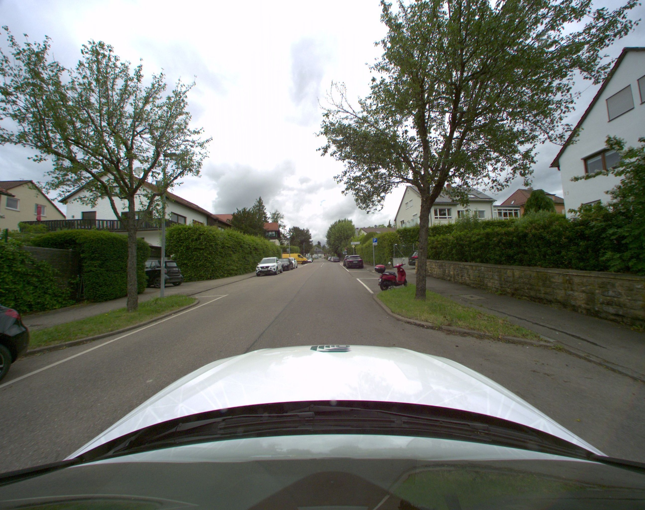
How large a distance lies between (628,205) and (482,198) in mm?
40087

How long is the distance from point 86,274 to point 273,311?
25.7 ft

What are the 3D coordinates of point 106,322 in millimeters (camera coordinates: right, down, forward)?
(-5570, 1705, 6097)

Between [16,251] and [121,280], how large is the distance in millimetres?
3155

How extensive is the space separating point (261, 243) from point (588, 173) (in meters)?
28.0

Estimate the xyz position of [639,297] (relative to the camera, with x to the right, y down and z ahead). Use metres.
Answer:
(5.61, 0.78, 4.34)

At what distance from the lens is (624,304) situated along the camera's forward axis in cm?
455

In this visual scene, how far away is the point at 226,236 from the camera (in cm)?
2058

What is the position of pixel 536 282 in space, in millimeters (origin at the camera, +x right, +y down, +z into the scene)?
(5654, 772, 6504)

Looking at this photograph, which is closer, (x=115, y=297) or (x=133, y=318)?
(x=133, y=318)

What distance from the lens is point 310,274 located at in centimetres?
1887

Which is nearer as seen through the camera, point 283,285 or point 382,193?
point 382,193

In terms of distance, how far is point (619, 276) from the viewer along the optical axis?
462 cm

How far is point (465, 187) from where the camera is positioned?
7.83m

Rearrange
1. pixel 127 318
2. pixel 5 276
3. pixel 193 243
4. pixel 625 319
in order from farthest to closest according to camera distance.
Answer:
pixel 193 243 → pixel 5 276 → pixel 127 318 → pixel 625 319

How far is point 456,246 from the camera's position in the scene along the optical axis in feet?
35.3

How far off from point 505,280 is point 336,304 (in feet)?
17.7

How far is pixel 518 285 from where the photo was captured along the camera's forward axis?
7.12 meters

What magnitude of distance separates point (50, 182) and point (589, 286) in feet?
46.5

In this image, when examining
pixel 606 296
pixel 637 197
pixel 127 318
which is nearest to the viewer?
pixel 637 197

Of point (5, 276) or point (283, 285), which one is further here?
point (283, 285)

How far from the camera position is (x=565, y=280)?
565 centimetres

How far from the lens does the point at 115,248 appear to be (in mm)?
9744
